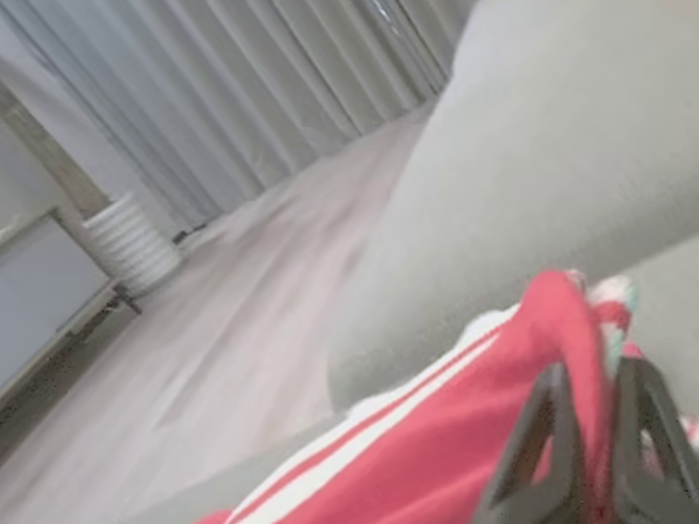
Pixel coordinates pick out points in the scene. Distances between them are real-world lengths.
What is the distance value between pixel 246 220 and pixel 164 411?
172.4cm

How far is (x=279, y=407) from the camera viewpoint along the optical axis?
1.60 metres

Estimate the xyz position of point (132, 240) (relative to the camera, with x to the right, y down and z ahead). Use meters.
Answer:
(-0.839, -0.076, 3.510)

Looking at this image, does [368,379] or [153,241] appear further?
[153,241]

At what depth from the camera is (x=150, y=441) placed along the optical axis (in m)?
1.90

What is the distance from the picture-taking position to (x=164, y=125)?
13.396 feet

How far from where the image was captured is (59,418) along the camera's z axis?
2.58 m

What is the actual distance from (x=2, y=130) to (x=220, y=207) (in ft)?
3.22

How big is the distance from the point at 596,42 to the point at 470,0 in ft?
8.98

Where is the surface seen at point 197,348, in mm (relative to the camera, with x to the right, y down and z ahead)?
(-406, 248, 2347)

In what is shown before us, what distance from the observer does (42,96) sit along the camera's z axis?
3920 mm

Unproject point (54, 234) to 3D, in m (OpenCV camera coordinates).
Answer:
(-0.994, -0.086, 3.127)

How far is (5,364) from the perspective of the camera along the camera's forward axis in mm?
2696

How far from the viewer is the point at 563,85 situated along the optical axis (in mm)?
799

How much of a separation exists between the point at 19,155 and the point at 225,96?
2.887 feet

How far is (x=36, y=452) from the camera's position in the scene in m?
2.44

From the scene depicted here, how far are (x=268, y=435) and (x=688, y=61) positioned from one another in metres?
1.11

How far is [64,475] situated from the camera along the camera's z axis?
6.880 feet

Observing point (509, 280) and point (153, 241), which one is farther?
point (153, 241)

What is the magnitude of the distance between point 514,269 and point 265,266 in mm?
2179
